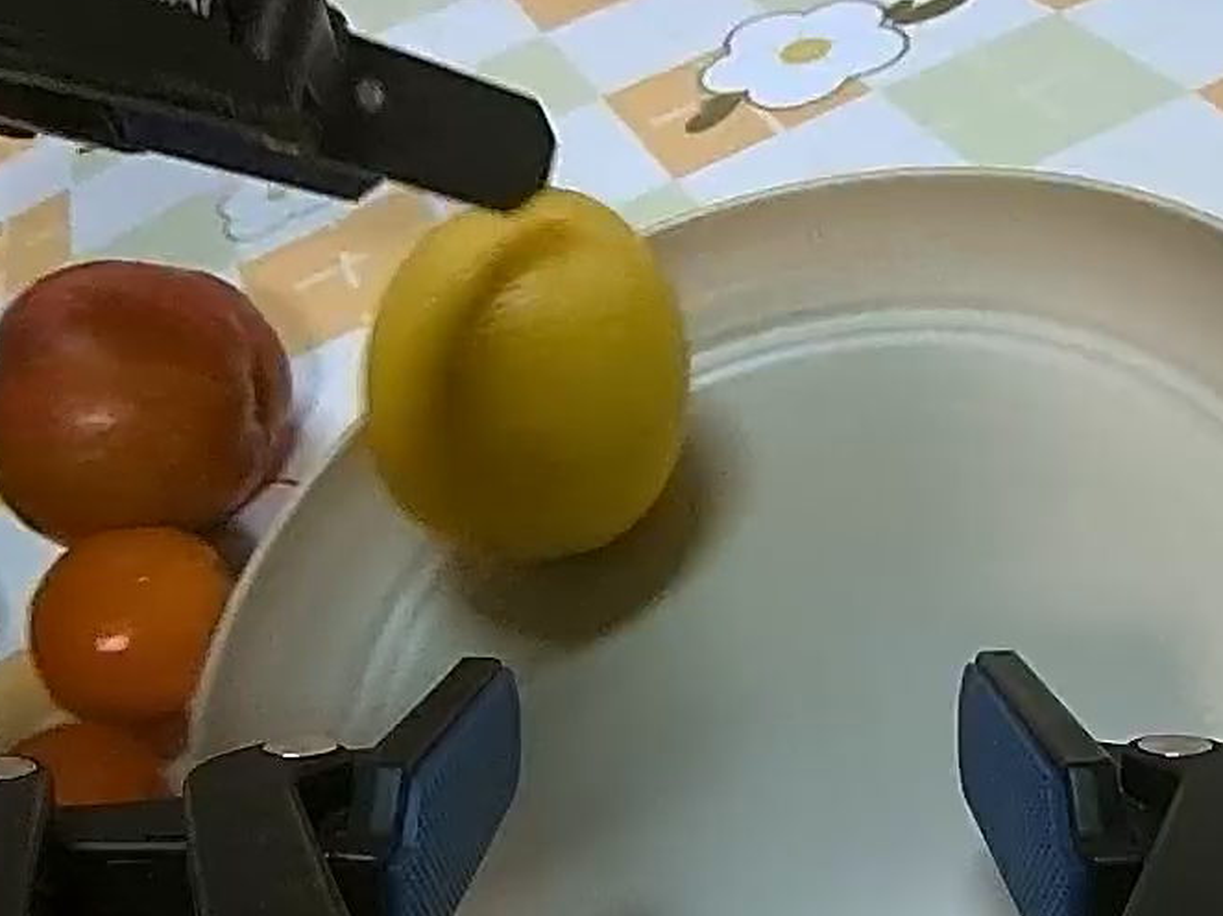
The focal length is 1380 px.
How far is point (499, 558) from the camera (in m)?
0.224
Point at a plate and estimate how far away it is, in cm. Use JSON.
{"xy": [1074, 423], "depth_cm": 23.1}
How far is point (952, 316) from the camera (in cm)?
25.3
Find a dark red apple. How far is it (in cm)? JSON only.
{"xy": [130, 381], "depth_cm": 24.7}
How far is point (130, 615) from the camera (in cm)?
23.1
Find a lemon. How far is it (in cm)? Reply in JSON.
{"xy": [529, 348], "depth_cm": 20.9}
